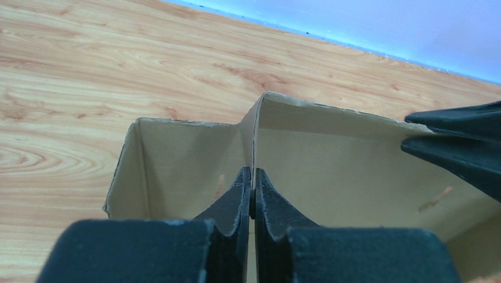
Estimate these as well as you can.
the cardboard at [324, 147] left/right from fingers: 0.050 meters right
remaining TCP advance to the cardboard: 0.030 meters
